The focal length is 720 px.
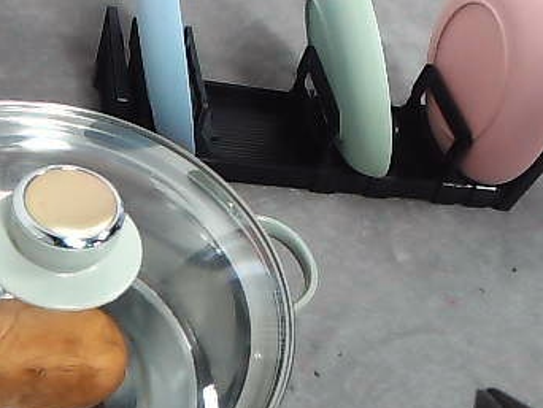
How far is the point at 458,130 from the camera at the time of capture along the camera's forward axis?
0.665 meters

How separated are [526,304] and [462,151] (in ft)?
0.478

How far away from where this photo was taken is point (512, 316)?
24.88 inches

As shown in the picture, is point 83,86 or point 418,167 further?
point 418,167

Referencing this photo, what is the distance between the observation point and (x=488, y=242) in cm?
69.3

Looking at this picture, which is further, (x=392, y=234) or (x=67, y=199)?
(x=392, y=234)

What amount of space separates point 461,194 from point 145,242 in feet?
1.217

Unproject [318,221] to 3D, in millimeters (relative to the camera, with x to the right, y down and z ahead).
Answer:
(41, 15, 634)

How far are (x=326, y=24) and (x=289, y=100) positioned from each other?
155mm

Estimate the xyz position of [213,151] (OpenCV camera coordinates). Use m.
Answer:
(-0.051, -0.046, 0.639)

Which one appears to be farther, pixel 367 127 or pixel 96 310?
pixel 367 127

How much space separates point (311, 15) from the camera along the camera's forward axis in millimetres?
609

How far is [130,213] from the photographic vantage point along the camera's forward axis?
42.7 centimetres

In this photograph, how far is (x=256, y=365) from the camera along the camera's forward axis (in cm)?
35.2

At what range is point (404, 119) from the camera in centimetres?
75.4

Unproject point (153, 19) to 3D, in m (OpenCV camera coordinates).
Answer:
(-0.078, -0.121, 0.475)

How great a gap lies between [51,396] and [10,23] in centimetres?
43.6

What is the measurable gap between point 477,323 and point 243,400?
1.087 ft

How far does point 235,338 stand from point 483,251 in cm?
36.8

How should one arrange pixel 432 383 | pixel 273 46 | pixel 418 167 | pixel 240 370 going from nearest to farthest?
pixel 240 370, pixel 432 383, pixel 418 167, pixel 273 46

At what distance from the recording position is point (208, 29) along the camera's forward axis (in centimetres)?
78.2

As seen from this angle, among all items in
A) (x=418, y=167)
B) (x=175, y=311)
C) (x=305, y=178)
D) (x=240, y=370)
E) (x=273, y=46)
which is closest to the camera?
(x=240, y=370)

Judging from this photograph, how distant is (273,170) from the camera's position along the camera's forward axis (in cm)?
63.1
